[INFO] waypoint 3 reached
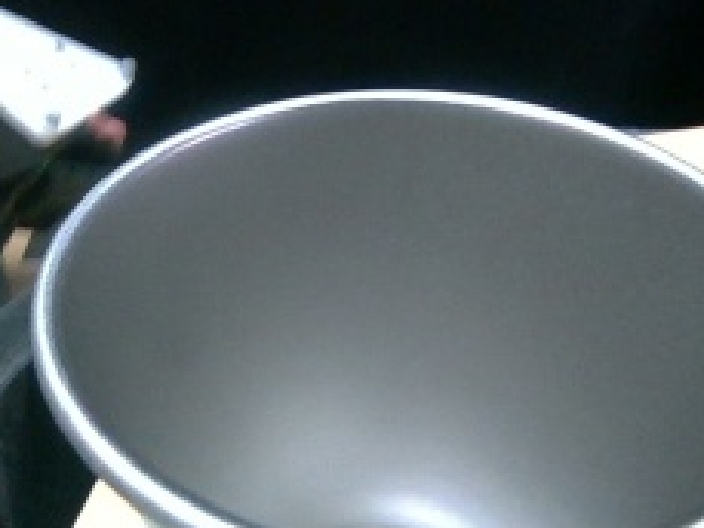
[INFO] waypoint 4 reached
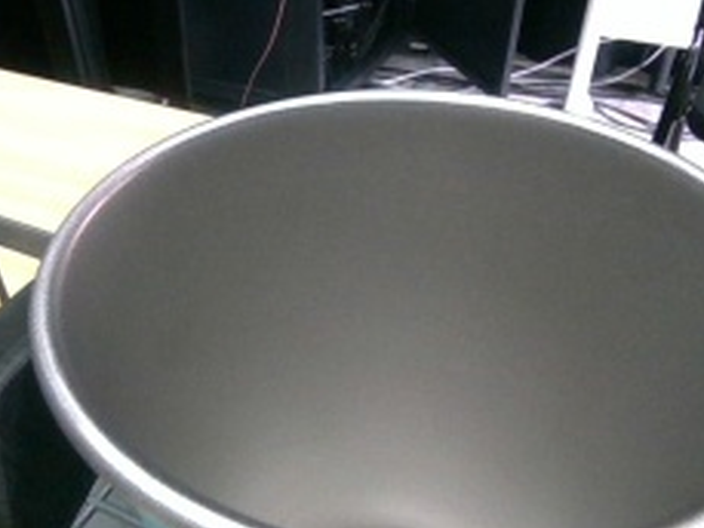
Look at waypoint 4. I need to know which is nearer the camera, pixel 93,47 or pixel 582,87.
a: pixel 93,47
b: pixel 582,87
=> a
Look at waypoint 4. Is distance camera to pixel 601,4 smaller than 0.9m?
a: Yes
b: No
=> b
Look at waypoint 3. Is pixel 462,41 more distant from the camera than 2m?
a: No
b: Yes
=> a
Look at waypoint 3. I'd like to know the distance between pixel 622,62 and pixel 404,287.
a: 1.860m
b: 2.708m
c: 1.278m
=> c
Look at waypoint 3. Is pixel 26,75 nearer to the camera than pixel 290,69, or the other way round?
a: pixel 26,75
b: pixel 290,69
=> a
